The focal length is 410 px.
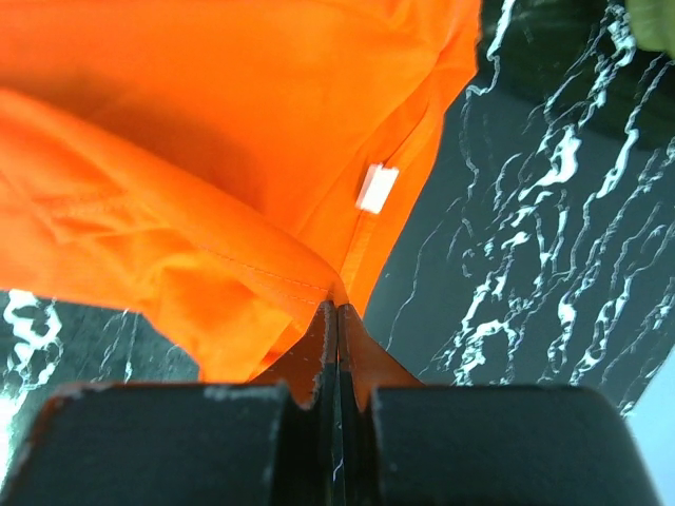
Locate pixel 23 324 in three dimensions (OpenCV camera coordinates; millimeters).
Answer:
(-174, 36, 223)

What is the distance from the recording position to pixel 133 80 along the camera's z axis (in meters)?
0.187

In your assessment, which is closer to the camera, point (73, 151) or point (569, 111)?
point (73, 151)

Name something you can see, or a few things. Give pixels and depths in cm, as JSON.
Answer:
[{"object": "white neck label", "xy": [375, 188], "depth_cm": 23.7}]

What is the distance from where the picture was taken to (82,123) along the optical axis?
0.177 metres

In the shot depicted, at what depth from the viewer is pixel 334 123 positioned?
22.1cm

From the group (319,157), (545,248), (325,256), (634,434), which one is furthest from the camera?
(634,434)

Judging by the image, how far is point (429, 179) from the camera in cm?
26.4

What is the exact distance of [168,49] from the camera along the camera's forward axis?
0.185 m

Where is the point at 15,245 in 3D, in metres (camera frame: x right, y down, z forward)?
(-0.155, -0.006, 0.194)

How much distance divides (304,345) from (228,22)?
0.159 meters

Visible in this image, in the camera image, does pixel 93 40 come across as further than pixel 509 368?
No

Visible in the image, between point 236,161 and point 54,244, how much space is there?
0.096m

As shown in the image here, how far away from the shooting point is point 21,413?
9.60 inches

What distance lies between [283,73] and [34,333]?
196mm

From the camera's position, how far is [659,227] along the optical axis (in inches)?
13.82

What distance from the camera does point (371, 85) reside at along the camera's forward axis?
0.214 meters

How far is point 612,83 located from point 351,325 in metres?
0.277
